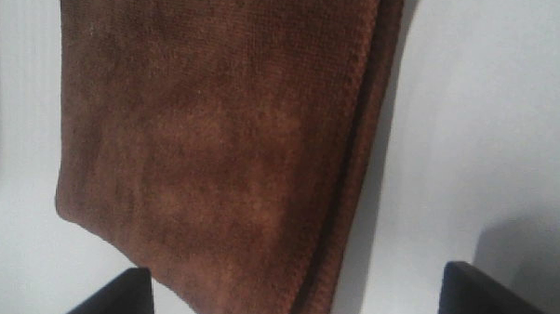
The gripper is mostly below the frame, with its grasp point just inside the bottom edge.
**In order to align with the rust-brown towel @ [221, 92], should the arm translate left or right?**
left

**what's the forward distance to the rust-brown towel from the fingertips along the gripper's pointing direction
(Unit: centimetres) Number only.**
5.5

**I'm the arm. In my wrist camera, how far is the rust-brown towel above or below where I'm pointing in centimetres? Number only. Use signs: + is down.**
-4.3

